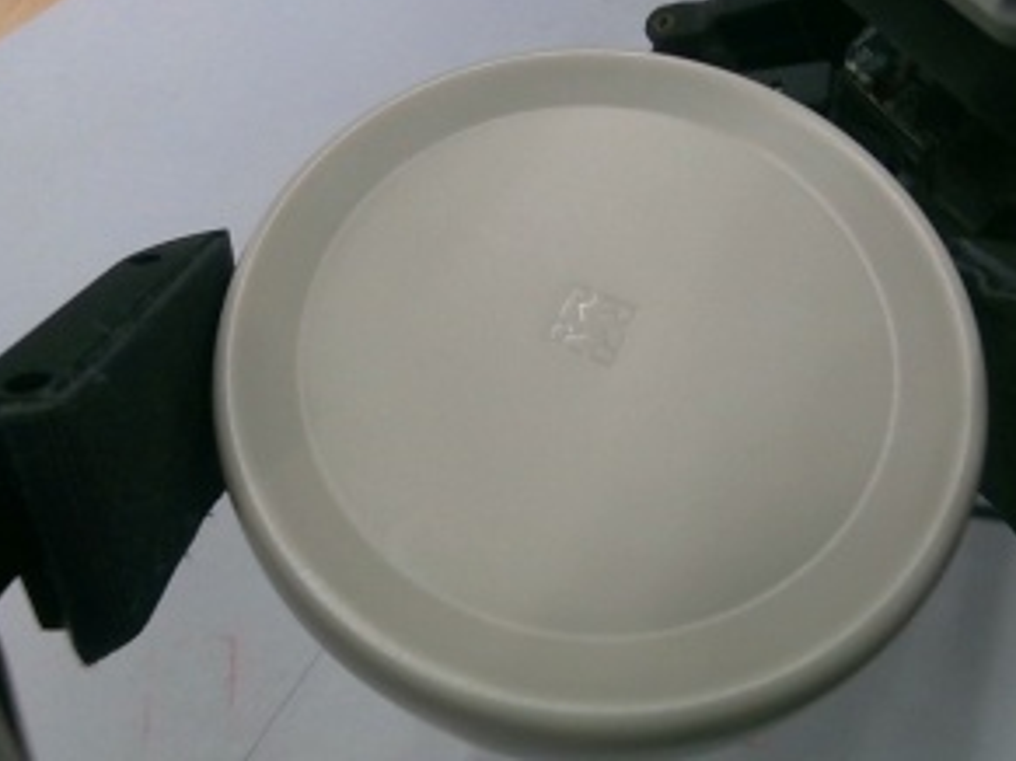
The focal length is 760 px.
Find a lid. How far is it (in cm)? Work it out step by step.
Location: (602, 385)
Opposite edges: (221, 399), (982, 399)
Size in pixels = 982 - 221 = 761 px
True size ≈ 7.7 cm
Distance = focal length · true size / size in pixels = 760 · 7.7 / 761 = 7.7 cm
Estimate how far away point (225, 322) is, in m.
0.082
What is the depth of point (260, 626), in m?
0.219
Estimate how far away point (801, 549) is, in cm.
7.3
